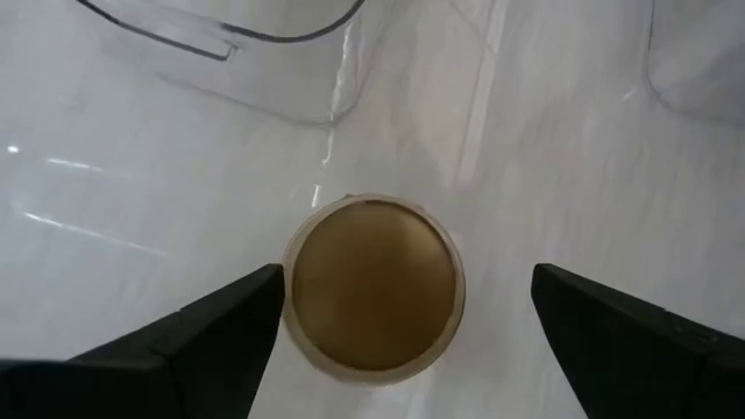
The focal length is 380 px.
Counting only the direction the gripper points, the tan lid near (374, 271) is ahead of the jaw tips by 0.9 cm.
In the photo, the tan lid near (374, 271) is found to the left of the gripper.
